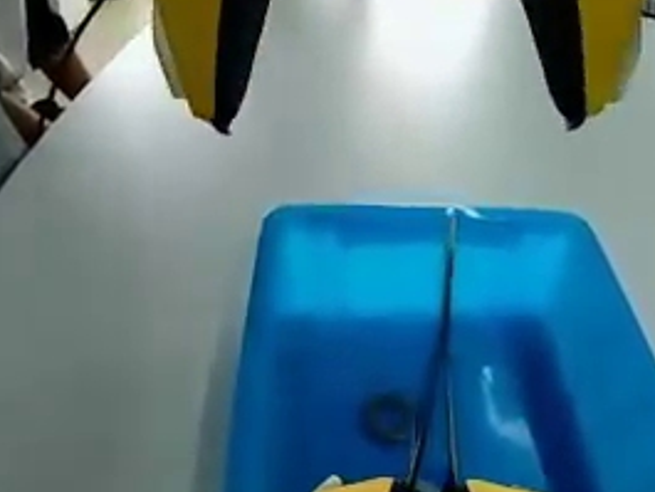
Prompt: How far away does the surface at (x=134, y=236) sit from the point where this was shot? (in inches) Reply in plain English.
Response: I'd estimate 10.3 inches.

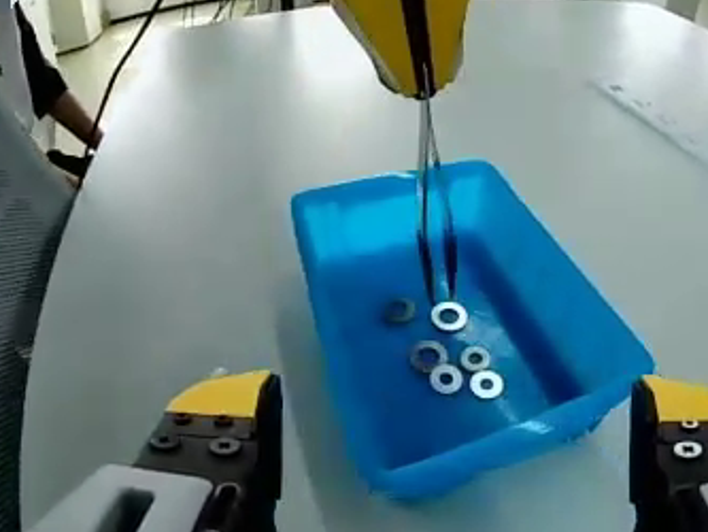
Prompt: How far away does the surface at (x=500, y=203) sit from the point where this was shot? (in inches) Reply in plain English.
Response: I'd estimate 9.7 inches.

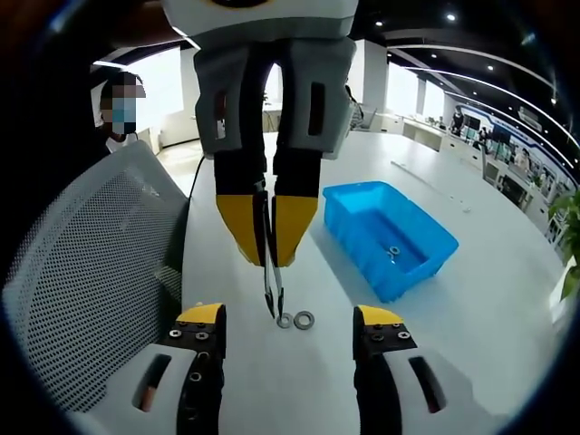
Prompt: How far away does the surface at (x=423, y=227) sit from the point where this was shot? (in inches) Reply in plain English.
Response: I'd estimate 8.6 inches.

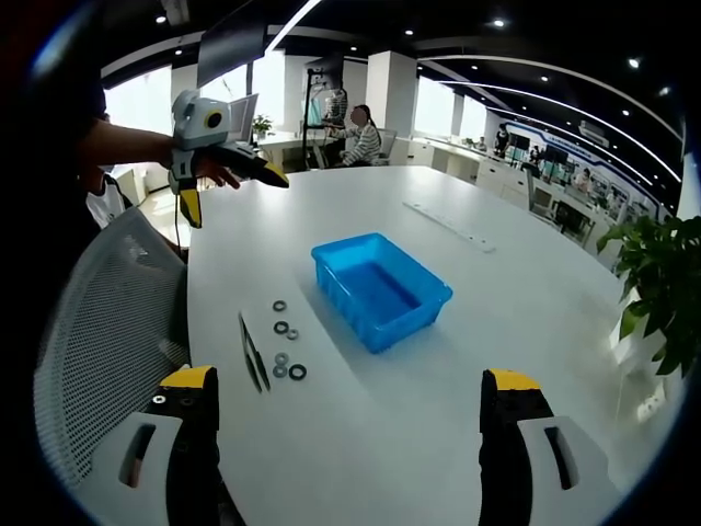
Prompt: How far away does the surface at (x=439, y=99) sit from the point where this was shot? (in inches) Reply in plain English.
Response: I'd estimate 159.9 inches.

